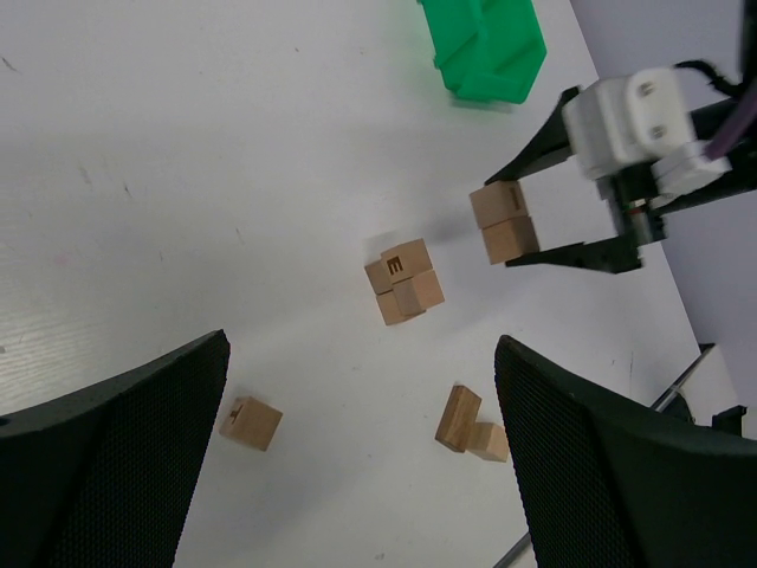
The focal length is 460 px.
If the photo were a map with north at the top, would the cube at pixel (419, 292) be south of the tan wood block at pixel (498, 201)? Yes
Cropping slivers off the image's upper edge, which object is lost sooner, the tan wood block at pixel (498, 201) or the cube at pixel (419, 292)? The tan wood block
Is 'go right' good advice for getting the gripper to the tan wood block at pixel (498, 201), judging by the camera view? Yes
